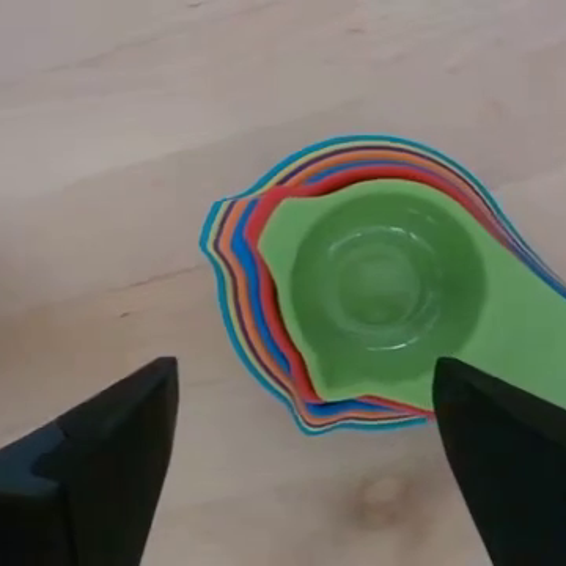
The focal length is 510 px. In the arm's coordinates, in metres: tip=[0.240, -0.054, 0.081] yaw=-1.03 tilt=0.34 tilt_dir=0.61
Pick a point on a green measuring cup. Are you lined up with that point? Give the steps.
Green measuring cup: pixel (406, 291)
Spot straight below the gripper: (297, 360)
Gap right in the image ≈ 0.029 m
Gap up in the image ≈ 0.017 m
Image right, in the arm's axes = (cos(yaw), sin(yaw)) = (cos(-1.03), sin(-1.03)) = (0.515, -0.857)
Image up, in the arm's axes = (-sin(yaw), cos(yaw)) = (0.857, 0.515)
Move = gap right · image right + gap up · image up = 0.029 · (0.515, -0.857) + 0.017 · (0.857, 0.515) = (0.030, -0.016) m
New position = tip + move = (0.240, -0.054) + (0.030, -0.016) = (0.270, -0.070) m
Length of the move = √(0.030² + (-0.016)²) = 0.034 m
Lined up (within 0.02 m)? 0.034 ≥ 0.02, so no
